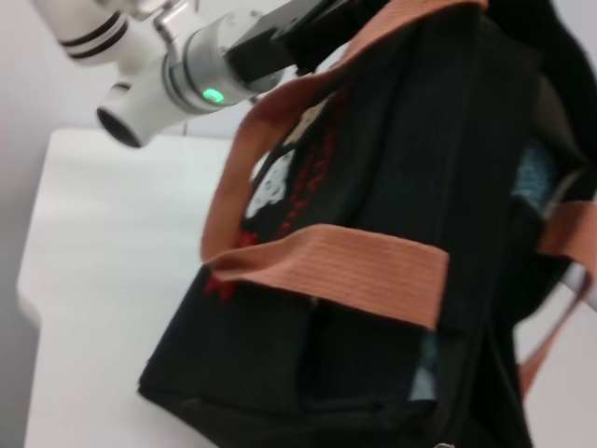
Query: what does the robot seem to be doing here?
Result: handling a black bag
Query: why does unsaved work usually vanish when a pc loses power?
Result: It's usually held in RAM, which loses its contents without power.
Query: the depth at the surface at (542, 201)? (Unit: centimetres) Digits only.
Result: 27.5
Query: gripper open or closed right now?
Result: can't tell from this view
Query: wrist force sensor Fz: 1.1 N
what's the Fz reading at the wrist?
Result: The wrist force sensor reads 1.1 N on Fz.
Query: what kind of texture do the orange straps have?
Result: They have a ribbed, woven texture like webbing.
